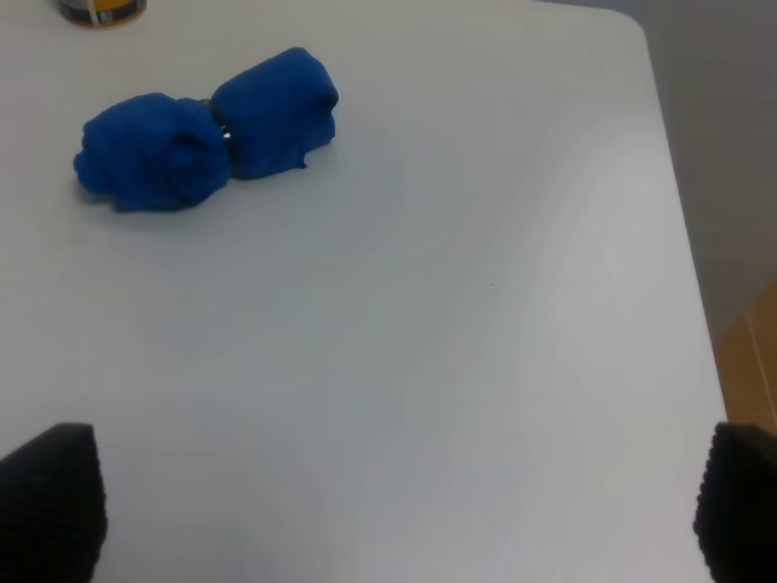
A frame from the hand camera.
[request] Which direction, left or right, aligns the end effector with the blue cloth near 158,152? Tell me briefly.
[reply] Should be left.
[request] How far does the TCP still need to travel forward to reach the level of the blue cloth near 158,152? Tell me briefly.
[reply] Something like 0.329 m.
